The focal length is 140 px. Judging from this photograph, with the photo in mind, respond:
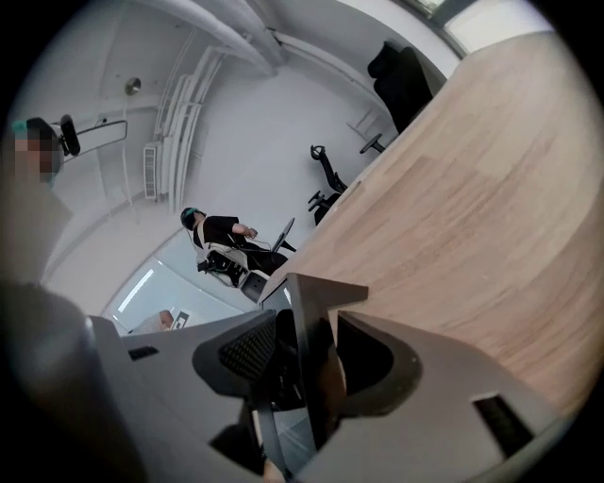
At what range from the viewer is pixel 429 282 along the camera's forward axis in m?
0.10

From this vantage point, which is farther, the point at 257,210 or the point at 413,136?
the point at 257,210

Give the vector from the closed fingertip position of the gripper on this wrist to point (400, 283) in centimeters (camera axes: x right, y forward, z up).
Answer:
(10.6, 2.0, 1.0)

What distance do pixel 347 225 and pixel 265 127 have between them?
209.7 centimetres

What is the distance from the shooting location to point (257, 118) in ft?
5.07

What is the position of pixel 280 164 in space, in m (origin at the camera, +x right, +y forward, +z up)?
(-0.329, 1.882, 1.102)

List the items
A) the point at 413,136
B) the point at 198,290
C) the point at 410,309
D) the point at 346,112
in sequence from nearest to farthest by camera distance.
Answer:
the point at 410,309, the point at 413,136, the point at 346,112, the point at 198,290

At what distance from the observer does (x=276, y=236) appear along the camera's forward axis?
2.55m

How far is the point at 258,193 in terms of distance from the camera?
7.107 feet

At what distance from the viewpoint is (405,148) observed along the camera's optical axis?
0.24m

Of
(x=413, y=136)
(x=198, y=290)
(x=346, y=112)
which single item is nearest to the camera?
(x=413, y=136)

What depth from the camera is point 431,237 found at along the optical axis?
0.12m

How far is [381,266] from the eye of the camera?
16.4 cm

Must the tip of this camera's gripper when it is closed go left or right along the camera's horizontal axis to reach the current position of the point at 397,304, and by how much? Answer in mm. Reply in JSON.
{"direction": "right", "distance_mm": 98}

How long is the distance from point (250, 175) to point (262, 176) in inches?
8.15

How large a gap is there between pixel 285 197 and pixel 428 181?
2129mm

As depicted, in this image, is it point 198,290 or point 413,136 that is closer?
point 413,136

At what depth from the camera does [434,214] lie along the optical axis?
0.12 m

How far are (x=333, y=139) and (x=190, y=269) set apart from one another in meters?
2.84

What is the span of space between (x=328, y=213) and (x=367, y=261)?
0.34m

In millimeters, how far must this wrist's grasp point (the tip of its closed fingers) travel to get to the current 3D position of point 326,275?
183

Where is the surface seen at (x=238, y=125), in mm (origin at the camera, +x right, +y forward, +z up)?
(-946, 1620, 1674)

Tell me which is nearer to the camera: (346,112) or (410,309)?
(410,309)

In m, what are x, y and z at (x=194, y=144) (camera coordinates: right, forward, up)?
(-1.870, 1.813, 1.665)

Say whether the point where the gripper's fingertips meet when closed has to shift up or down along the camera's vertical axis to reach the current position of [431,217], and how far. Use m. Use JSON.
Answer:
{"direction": "up", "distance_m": 0.080}

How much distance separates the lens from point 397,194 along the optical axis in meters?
0.20

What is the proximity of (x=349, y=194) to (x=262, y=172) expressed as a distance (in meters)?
1.95
